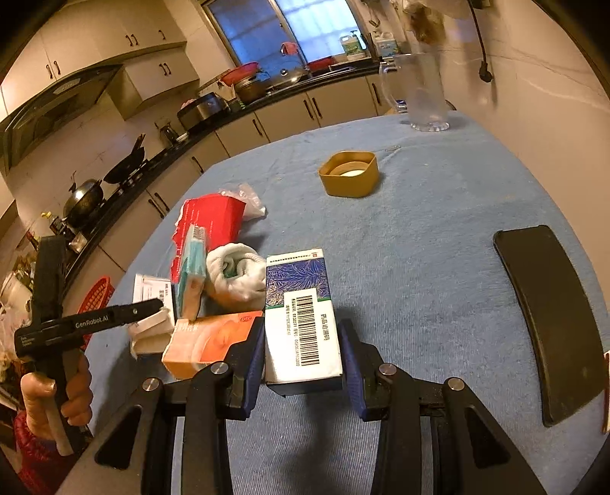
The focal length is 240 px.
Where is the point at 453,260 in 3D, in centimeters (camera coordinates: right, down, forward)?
(12.6, -0.2, 16.3)

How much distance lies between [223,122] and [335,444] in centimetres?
175.8

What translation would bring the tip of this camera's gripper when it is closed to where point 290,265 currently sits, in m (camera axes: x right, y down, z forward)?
(-0.007, -0.035, 0.005)

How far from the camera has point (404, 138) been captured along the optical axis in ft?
1.09

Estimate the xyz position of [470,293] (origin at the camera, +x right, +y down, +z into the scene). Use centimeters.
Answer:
(12.7, 2.2, 14.0)

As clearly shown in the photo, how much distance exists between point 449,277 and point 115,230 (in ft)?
3.86

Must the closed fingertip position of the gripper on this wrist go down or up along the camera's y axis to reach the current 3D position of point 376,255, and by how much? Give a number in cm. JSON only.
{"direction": "up", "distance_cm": 4.3}

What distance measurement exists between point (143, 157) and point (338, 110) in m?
1.23

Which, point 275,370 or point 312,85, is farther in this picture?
point 312,85

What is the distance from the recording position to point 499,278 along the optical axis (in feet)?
0.44

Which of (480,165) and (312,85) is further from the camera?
(312,85)

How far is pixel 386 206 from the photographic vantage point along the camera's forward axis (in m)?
0.24

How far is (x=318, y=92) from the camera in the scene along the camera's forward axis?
3.667 feet

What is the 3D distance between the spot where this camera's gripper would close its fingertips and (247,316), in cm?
6.1

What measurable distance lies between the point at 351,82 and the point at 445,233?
1.32 metres

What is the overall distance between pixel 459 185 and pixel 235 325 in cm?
27.6

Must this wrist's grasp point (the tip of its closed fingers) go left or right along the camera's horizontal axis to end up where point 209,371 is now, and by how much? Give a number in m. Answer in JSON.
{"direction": "left", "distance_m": 0.033}

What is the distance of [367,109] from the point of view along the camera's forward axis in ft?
3.71

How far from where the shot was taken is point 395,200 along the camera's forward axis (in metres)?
0.24

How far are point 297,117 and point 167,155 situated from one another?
2.832ft

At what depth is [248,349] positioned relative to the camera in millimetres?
87

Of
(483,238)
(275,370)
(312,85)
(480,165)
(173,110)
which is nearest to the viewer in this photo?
(275,370)

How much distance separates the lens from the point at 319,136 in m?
0.46

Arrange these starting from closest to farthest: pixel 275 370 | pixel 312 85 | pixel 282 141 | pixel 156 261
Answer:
pixel 275 370 → pixel 156 261 → pixel 282 141 → pixel 312 85

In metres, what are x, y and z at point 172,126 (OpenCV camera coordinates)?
(-1.114, -1.191, 1.551)

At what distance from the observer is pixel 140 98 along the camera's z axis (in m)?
1.03

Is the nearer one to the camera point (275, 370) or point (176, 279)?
point (275, 370)
